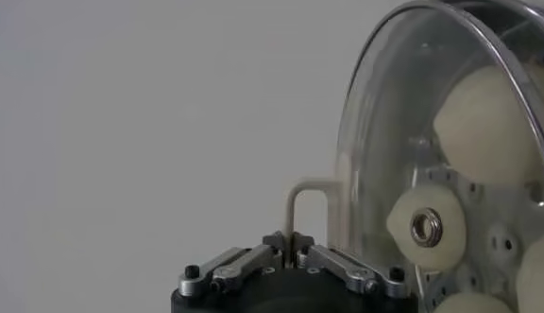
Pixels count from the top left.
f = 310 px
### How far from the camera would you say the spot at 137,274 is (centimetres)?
about 50.8 cm

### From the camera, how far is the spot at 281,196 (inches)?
about 20.2 in

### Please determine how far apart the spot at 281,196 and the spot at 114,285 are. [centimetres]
about 31.7 cm

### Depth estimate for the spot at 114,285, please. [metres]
about 0.508 m

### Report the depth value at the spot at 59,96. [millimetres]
about 515 mm

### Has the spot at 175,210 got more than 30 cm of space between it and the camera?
yes

